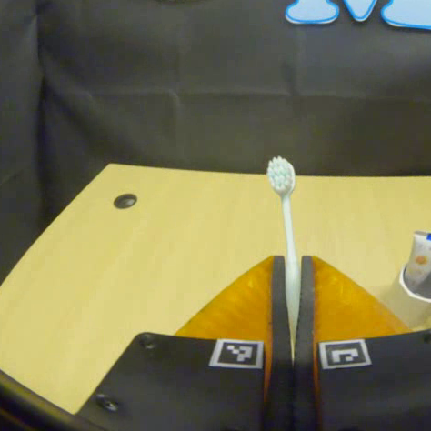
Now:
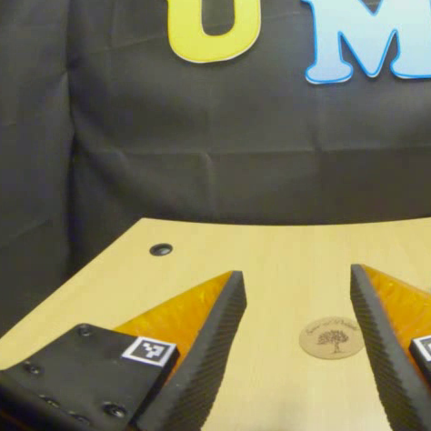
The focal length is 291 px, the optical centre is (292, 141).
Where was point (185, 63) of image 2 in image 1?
[156, 0]
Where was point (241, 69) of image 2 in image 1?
[216, 6]
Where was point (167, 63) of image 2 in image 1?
[138, 1]
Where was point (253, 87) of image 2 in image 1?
[227, 26]
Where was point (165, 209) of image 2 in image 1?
[132, 152]
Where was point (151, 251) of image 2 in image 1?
[115, 203]
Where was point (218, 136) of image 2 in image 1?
[188, 78]
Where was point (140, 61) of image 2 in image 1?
[110, 1]
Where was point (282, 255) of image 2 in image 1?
[248, 209]
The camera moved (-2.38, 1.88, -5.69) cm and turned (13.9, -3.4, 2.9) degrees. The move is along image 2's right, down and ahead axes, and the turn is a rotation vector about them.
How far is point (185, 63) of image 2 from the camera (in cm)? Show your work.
Same point in image 1: (156, 0)
Lens distortion: too large to triangulate
Depth ≈ 79.3 cm
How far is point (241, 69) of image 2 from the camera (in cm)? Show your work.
Same point in image 1: (216, 6)
Lens distortion: too large to triangulate
Depth ≈ 77.7 cm
